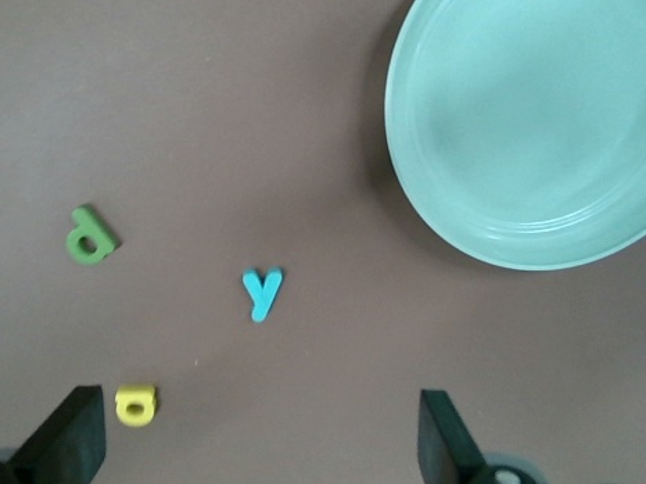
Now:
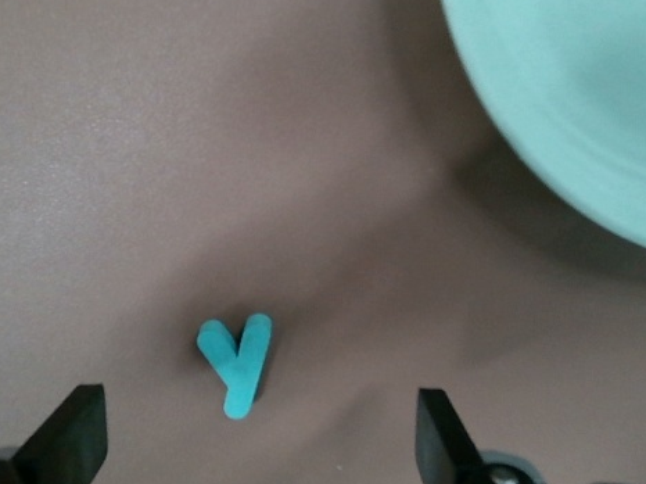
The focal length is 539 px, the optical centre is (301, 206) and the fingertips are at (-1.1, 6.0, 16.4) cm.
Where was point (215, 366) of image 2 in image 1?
[250, 293]
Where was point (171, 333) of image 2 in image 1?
[227, 272]
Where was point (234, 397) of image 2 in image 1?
[258, 310]
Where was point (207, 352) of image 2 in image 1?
[246, 285]
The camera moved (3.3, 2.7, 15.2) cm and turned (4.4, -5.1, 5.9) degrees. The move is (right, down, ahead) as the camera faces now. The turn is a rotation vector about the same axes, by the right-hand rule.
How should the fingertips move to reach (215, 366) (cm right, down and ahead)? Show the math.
In image 1: (250, 293)
Lens distortion: small
Without the rotation = (250, 293) rotated by (-4.4, 5.1, -5.9) degrees = (309, 338)
Shift in x = 309 − 215 = 94 px
Pixels from centre = 309 − 301 = 8 px
Depth = (focal length × move right − pixels from centre × move ahead) ÷ shift = (539 × 3.3 − 8 × 15.2) ÷ 94 = (1778.7 − 121.6) ÷ 94 = 1657.1 ÷ 94 = 17.6 cm
Right of the camera = (x − centre x) × depth ÷ focal length = (215 − 301) × 17.6 ÷ 539 = -2.8 cm
Down from the camera = (y − centre y) × depth ÷ focal length = (366 − 206) × 17.6 ÷ 539 = 5.2 cm
From the fingertips = (right, down, depth) − fingertips = (-2.8, 5.2, 17.6) − (-1.1, 6.0, 16.4) = (-1.7, -0.8, 1.2) cm
If I closed now, would that point be between the fingertips? maybe
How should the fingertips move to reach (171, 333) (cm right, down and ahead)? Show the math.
In image 1: (227, 272)
Lens distortion: small
Without the rotation = (227, 272) rotated by (-4.4, 5.1, -5.9) degrees = (284, 319)
Shift in x = 284 − 171 = 113 px
Pixels from centre = 284 − 301 = -17 px
Depth = (focal length × move right − pixels from centre × move ahead) ÷ shift = (539 × 3.3 − (-17) × 15.2) ÷ 113 = (1778.7 − (-258.4)) ÷ 113 = 2037.1 ÷ 113 = 18.0 cm
Right of the camera = (x − centre x) × depth ÷ focal length = (171 − 301) × 18.0 ÷ 539 = -4.3 cm
Down from the camera = (y − centre y) × depth ÷ focal length = (333 − 206) × 18.0 ÷ 539 = 4.2 cm
From the fingertips = (right, down, depth) − fingertips = (-4.3, 4.2, 18.0) − (-1.1, 6.0, 16.4) = (-3.2, -1.8, 1.6) cm
If I closed now, would that point be between the fingertips? no
